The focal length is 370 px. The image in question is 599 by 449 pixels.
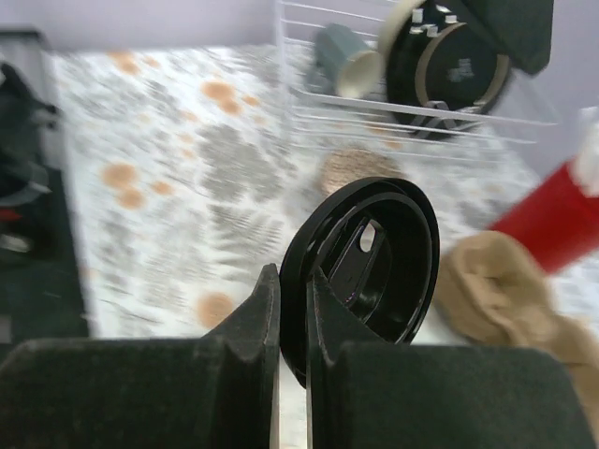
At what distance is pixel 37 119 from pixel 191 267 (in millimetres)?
217

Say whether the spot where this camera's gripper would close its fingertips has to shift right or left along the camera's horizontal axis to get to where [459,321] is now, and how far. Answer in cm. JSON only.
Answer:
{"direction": "right", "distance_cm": 17.2}

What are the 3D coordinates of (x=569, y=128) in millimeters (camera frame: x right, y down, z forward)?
(445, -165, 599)

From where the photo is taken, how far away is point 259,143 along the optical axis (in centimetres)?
53.8

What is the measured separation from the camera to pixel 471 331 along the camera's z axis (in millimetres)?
384

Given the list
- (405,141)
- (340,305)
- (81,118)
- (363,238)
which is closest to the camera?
(340,305)

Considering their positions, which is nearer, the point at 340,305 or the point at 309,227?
the point at 340,305

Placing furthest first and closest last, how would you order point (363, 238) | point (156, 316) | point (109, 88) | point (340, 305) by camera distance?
1. point (109, 88)
2. point (156, 316)
3. point (363, 238)
4. point (340, 305)

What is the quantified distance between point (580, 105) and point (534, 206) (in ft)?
0.862

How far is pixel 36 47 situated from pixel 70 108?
0.491 feet

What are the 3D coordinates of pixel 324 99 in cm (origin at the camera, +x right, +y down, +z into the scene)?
(3.8, -20.1, 57.1)

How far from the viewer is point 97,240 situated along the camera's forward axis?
403 millimetres

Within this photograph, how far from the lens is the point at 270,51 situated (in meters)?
0.679

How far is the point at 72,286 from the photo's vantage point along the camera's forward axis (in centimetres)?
37.0

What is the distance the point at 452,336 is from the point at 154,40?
65.9cm

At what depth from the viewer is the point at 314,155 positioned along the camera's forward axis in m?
0.549

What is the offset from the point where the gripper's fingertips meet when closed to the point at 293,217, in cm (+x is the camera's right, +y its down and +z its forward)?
(-0.7, -3.4, 32.8)

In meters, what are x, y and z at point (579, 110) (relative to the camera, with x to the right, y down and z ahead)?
(0.448, -0.189, 0.581)

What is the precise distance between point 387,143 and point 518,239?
24.4cm

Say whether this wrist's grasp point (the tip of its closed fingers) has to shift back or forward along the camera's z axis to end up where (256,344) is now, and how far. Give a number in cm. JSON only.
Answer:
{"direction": "back", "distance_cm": 7.6}

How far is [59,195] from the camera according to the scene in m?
0.424

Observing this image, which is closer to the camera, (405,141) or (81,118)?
(81,118)

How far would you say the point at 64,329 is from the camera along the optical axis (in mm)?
347

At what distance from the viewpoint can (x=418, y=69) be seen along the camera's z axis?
0.522 metres

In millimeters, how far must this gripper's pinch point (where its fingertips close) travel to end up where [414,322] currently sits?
63

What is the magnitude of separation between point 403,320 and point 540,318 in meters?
0.278

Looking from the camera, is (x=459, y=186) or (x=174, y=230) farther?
(x=459, y=186)
